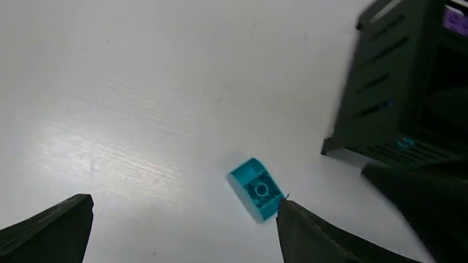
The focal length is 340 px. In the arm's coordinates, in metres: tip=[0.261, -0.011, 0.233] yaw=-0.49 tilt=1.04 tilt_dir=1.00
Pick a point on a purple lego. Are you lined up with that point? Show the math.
Purple lego: pixel (456, 22)
Where the gripper would land if lowered straight down: (160, 212)
Offset right in the picture ≈ 0.290 m
Offset up in the picture ≈ 0.194 m
Picture right, in the arm's axes = (cos(yaw), sin(yaw)) = (cos(-0.49), sin(-0.49)) = (0.882, -0.471)
Picture up, in the arm's axes = (-sin(yaw), cos(yaw)) = (0.471, 0.882)
Move = offset right × picture right + offset up × picture up = 0.290 × (0.882, -0.471) + 0.194 × (0.471, 0.882) = (0.347, 0.035) m
New position = tip + move = (0.261, -0.011) + (0.347, 0.035) = (0.608, 0.024) m
Length of the move = √(0.347² + 0.035²) = 0.349 m
Lined up (within 0.02 m)? 0.349 ≥ 0.02, so no
